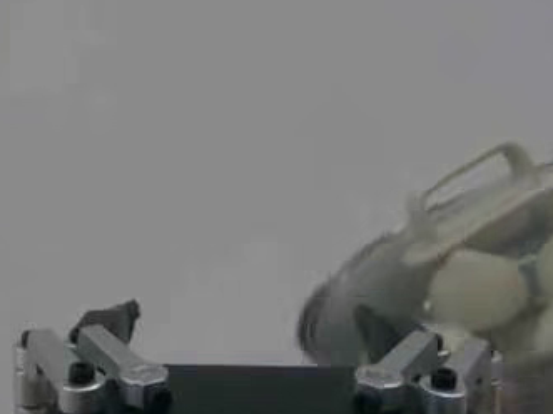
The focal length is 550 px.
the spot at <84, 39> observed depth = 24.2 inches
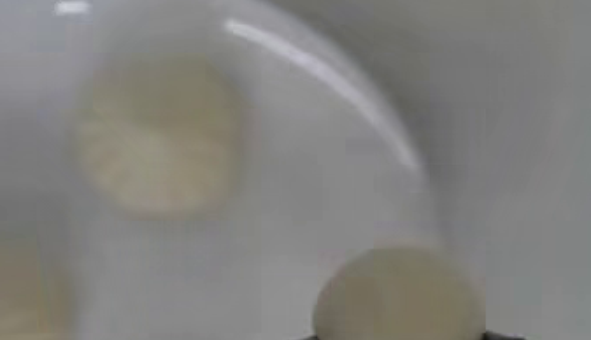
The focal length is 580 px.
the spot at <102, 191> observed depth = 12.5 inches
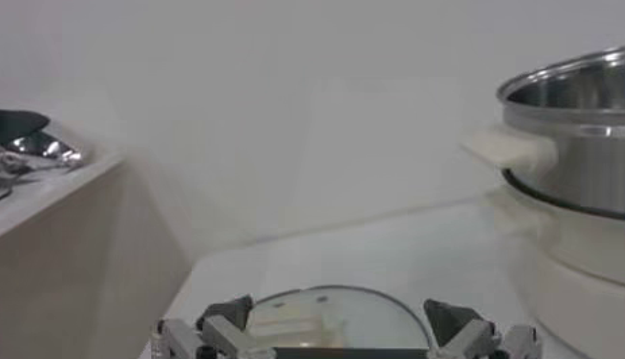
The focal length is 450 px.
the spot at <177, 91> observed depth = 27.3 inches
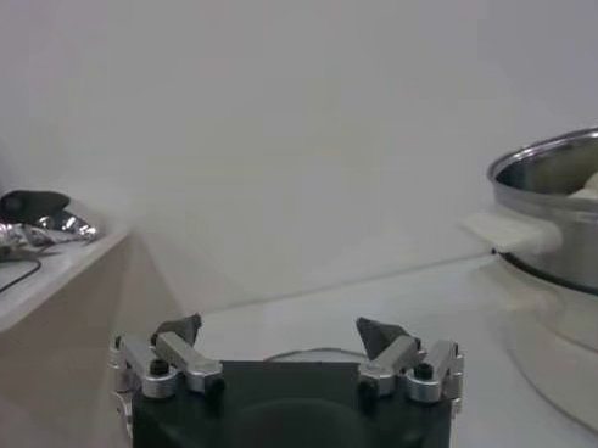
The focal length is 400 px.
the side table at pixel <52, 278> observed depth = 19.3 inches
